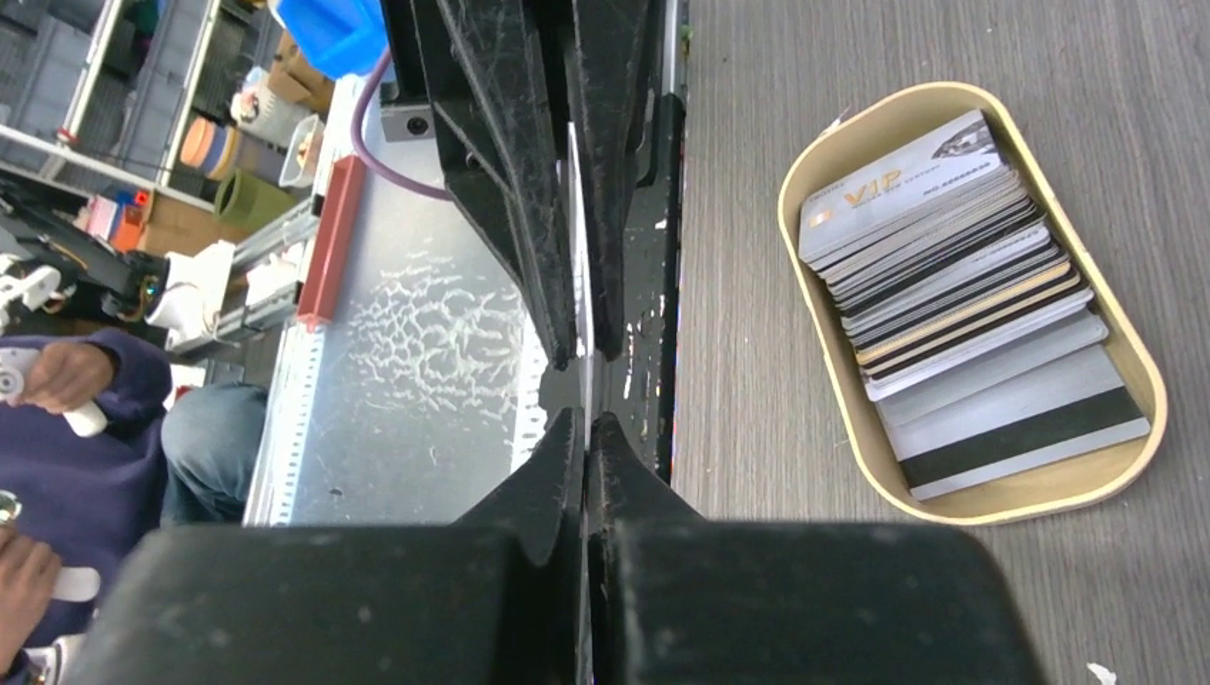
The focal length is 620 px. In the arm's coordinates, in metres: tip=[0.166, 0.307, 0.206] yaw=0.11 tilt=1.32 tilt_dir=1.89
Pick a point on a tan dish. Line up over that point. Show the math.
Tan dish: at (901, 113)
Going straight down, the gripper lands at: (843, 505)
Gap right in the image ≈ 0.065 m
Gap up in the image ≈ 0.168 m
Image right, in the arm's axes = (cos(yaw), sin(yaw)) = (cos(0.11), sin(0.11)) = (0.994, 0.110)
Image up, in the arm's axes = (-sin(yaw), cos(yaw)) = (-0.110, 0.994)
Move = gap right × image right + gap up × image up = 0.065 × (0.994, 0.110) + 0.168 × (-0.110, 0.994) = (0.046, 0.174) m
Target = tip + move = (0.166, 0.307) + (0.046, 0.174) = (0.212, 0.481) m
Length of the move = √(0.046² + 0.174²) = 0.180 m
Lined up already (within 0.02 m)? 0.180 ≥ 0.02, so no
